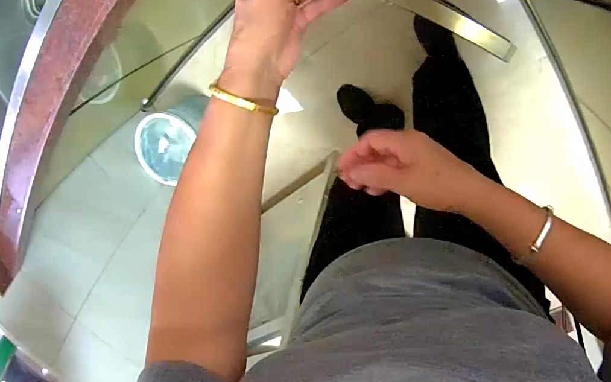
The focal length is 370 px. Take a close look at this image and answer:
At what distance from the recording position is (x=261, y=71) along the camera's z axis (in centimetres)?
27.6

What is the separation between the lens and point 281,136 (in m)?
1.478

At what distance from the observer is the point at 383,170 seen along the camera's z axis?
333 millimetres

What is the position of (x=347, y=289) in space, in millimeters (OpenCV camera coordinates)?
(39, 97, 355)

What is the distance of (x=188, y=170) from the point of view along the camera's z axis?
0.280m

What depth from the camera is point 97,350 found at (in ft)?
2.235

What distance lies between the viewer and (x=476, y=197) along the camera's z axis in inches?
11.41

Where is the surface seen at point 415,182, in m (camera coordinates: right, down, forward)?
(0.094, -0.008, 0.311)

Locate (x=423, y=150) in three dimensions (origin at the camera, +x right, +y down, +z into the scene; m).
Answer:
(0.103, -0.037, 0.316)

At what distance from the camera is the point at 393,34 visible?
975 mm

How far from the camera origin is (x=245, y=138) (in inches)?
11.16

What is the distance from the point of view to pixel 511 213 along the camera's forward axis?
278mm
